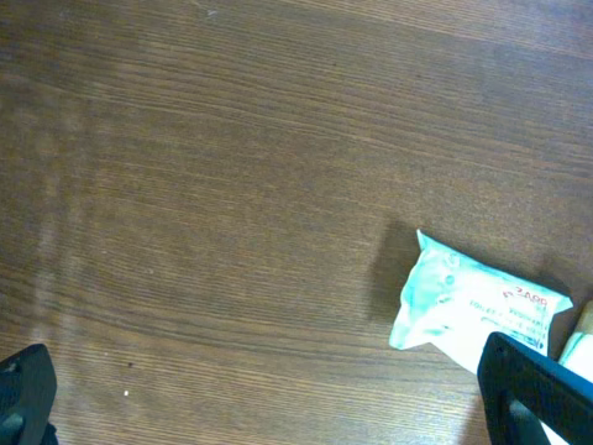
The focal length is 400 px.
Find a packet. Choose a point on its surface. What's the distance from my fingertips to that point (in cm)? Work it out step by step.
Where the fingertips would meet: pixel (253, 365), depth: about 9.5 cm
Packet: pixel (467, 300), depth: about 26.3 cm
Ahead = object depth - fingertip depth = 26.3 - 9.5 = 16.8 cm
Right of the fingertips: about 14.0 cm
Down from the fingertips: about 1.7 cm
Total distance = sqrt(ahead^2 + right^2 + down^2) = sqrt(16.8^2 + 14.0^2 + 1.7^2) = 21.9 cm
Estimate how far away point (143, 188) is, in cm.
29.3
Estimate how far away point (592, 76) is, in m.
0.325
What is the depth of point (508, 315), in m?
0.264
